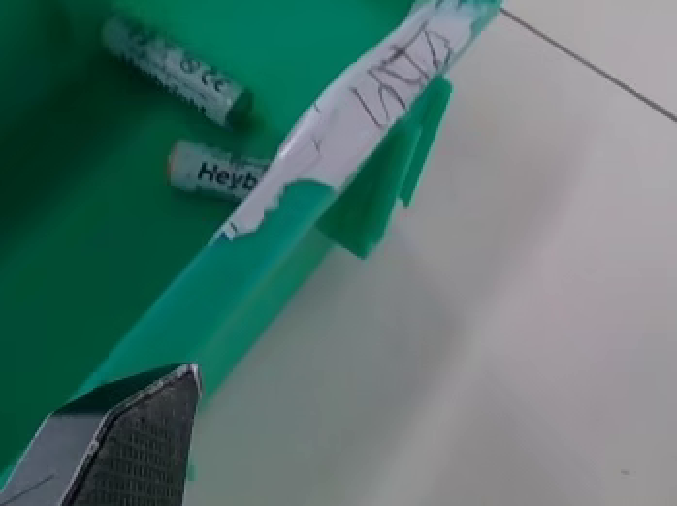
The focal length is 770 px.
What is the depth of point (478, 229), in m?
0.242
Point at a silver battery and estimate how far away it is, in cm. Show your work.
Position in the image: (156, 55)
Edges: (105, 22), (246, 115)
Size in the image = √((246 − 105)² + (115 − 22)²) = 169 px
Actual size ≈ 5.4 cm
Distance from the camera = focal length × actual size / size in the image = 770 × 5.4 / 169 = 24.6 cm
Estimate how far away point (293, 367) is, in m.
0.214
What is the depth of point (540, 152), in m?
0.260
